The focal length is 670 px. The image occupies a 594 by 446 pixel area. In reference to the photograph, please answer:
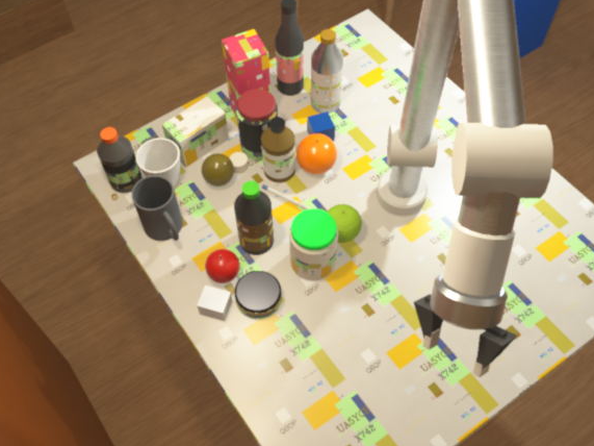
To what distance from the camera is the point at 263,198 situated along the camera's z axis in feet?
3.86

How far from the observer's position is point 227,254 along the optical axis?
3.995ft

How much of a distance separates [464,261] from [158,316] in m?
1.53

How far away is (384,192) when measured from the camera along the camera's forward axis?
131.5cm

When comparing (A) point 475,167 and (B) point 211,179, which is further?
(B) point 211,179

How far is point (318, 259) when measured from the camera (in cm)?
118.2

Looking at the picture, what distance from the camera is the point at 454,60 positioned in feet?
8.72

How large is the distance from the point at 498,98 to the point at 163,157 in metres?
0.83

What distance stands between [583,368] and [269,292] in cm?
122.4

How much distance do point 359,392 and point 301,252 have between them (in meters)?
0.26

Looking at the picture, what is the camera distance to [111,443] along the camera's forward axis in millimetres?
1848

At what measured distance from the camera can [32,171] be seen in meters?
2.39

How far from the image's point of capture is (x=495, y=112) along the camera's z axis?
0.67 m

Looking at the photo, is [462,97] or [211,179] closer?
[211,179]

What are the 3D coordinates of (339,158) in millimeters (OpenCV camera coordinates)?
(88, -133, 1403)

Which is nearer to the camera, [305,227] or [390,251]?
[305,227]

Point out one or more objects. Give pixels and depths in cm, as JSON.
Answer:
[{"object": "bottle", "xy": [119, 160], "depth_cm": 127.6}, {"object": "can", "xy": [258, 295], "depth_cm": 119.9}, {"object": "jar", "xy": [254, 120], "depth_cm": 129.4}]

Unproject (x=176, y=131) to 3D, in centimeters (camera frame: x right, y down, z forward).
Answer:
(-24.2, -18.2, 133.8)
